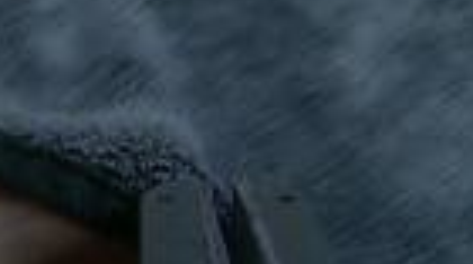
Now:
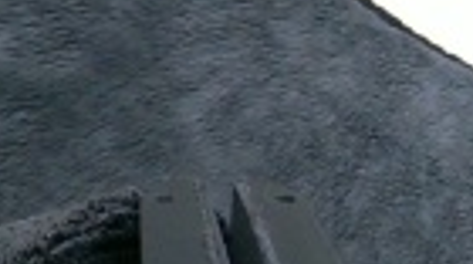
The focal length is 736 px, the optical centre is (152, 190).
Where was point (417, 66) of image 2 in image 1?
out of view
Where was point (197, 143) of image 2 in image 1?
out of view
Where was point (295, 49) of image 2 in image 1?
out of view
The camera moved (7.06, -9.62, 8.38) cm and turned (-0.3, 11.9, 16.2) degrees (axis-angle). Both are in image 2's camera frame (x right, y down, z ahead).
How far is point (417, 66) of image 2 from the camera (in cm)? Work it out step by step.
In image 1: out of view, so can't triangulate
Depth by eye ~ 27.7 cm
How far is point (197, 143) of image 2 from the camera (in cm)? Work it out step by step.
In image 1: out of view, so can't triangulate
Depth by eye ~ 21.8 cm
